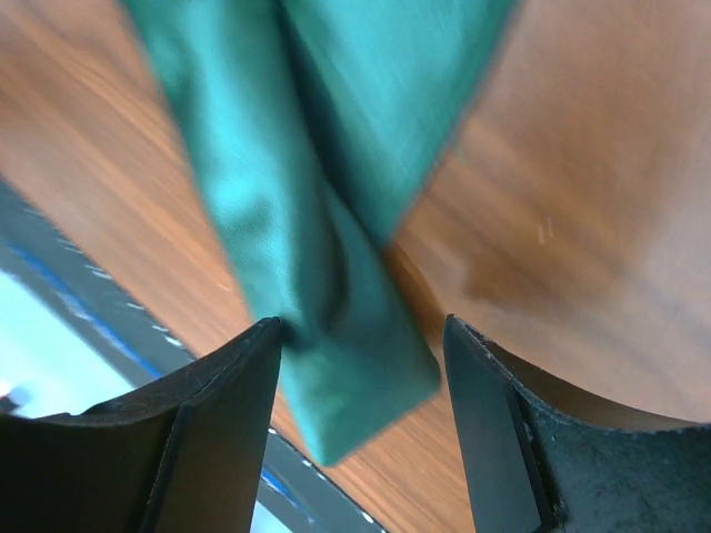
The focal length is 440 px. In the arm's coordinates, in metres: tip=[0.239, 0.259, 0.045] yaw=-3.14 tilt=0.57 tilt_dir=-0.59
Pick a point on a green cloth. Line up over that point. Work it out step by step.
Green cloth: pixel (317, 108)
Going straight down, the gripper lands at: (366, 318)
Error right in the picture ~ -0.030 m
Error up in the picture ~ 0.063 m
Picture right, in the arm's axes = (cos(yaw), sin(yaw)) = (cos(-3.14), sin(-3.14)) = (-1.000, -0.002)
Picture up, in the arm's axes = (-sin(yaw), cos(yaw)) = (0.002, -1.000)
Move = error right * picture right + error up * picture up = -0.030 * (-1.000, -0.002) + 0.063 * (0.002, -1.000) = (0.030, -0.063) m
New position = tip + move = (0.239, 0.259) + (0.030, -0.063) = (0.269, 0.196) m
Distance to move = sqrt(0.030**2 + (-0.063)**2) = 0.070 m
Already lined up (within 0.02 m)? 0.070 >= 0.02, so no
